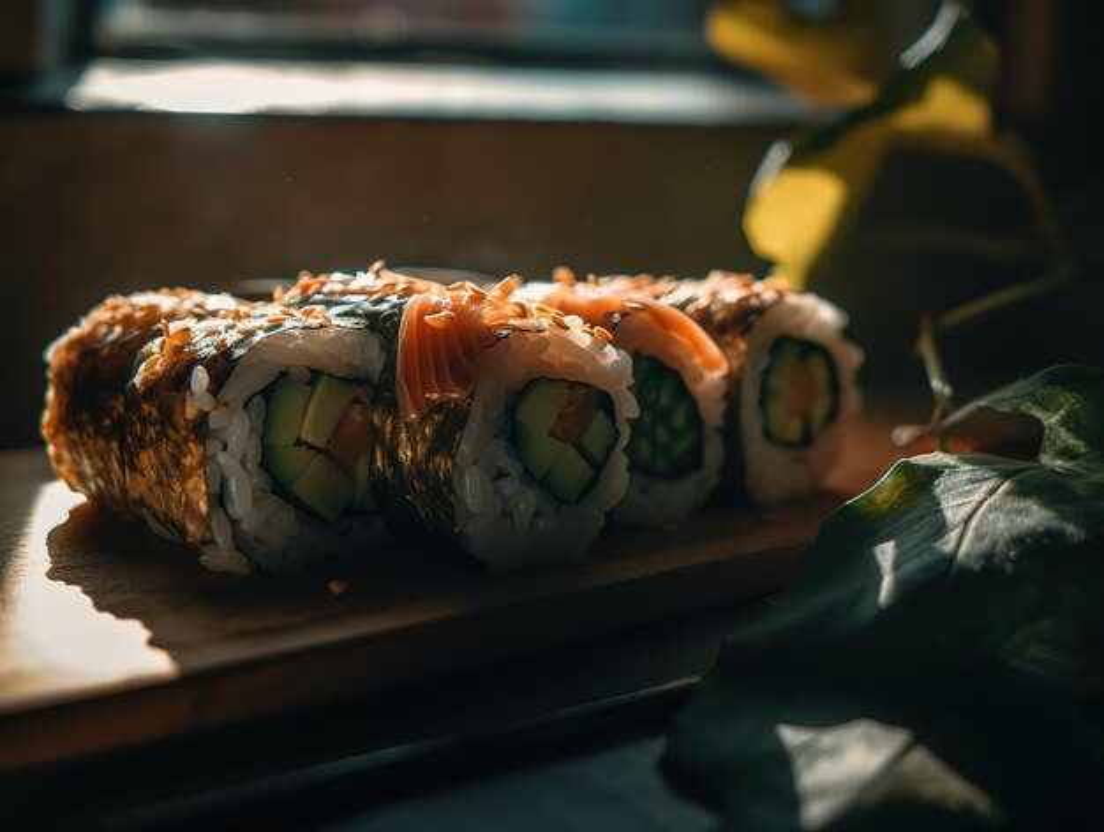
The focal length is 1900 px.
In three-dimensional space, how far apart are the green filling seen at (320, 445) and the cucumber slice seen at (663, 422)? Use centimeters. Just the number.
=> 7.0
How much distance separates the camera from the green filling seen at (320, 445)? Use centimeters. Just the number.
=> 32.9
How long is the cucumber slice seen at (663, 422)? Use centimeters. Just the number.
=> 2.3
